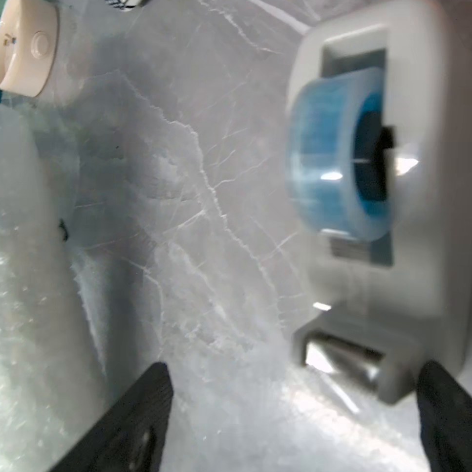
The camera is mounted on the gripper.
1. A person stands in front of the camera, facing it. Which of their hands, right or left, is farther from the blue tape roll?
a. right b. left
a
2. Turning the camera which way, left or right, would fail to move the blue tape roll toward the centre of the frame?
a. left b. right
a
3. To reach the bubble wrap seen at x=23, y=387 from the image centre, should the gripper move away from or towards the image's left edge?
a. towards b. away from
a
